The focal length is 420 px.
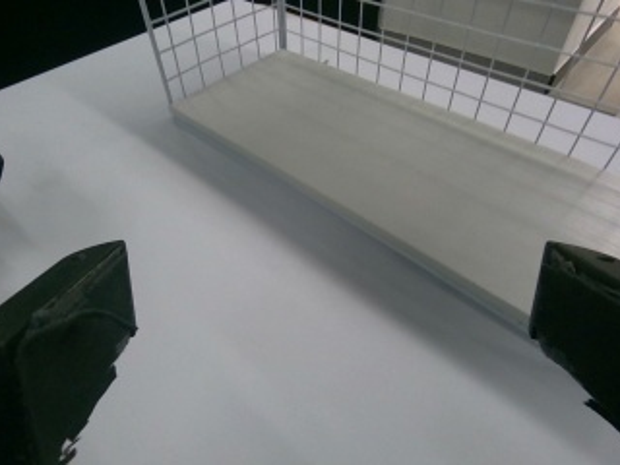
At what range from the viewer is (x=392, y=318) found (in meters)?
0.249

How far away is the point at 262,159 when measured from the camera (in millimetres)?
328

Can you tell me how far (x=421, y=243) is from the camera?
26.7 cm

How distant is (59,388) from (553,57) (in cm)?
181.0

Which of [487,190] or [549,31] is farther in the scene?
[549,31]

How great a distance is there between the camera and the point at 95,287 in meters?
0.074

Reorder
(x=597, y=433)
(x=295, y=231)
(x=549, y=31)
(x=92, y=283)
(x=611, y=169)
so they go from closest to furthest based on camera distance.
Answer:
1. (x=92, y=283)
2. (x=597, y=433)
3. (x=295, y=231)
4. (x=611, y=169)
5. (x=549, y=31)

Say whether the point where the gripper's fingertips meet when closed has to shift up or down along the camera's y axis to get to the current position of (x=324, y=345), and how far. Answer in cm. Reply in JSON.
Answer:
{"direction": "down", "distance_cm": 5.6}

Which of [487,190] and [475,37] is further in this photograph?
[475,37]

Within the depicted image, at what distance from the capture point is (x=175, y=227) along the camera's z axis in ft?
0.993

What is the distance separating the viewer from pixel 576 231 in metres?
0.271

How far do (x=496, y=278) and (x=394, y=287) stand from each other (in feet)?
0.193

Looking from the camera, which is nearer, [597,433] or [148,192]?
[597,433]

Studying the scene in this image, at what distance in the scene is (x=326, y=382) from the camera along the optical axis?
0.735 ft

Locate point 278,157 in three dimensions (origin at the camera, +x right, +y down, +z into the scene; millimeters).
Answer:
(-25, -58, 329)

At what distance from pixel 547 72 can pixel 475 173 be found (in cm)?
153.2

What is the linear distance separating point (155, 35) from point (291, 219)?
371 mm

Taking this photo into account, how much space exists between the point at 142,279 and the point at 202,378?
85 mm

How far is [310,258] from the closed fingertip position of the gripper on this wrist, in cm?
16.7

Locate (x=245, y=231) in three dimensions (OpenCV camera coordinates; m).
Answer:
(-0.047, -0.001, 0.298)

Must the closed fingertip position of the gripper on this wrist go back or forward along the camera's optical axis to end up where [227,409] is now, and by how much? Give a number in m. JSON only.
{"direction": "forward", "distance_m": 0.103}

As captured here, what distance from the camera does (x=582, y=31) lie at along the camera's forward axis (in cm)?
153.8

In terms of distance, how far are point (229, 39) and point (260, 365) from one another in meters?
0.414

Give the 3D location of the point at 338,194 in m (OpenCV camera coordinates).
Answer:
(0.019, -0.027, 0.298)

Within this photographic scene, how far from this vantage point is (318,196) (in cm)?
30.3

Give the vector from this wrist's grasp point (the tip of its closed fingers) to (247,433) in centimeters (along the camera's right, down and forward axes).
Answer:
(-3.6, 9.2, 9.5)

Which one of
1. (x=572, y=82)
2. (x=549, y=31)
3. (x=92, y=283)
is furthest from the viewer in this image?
(x=572, y=82)
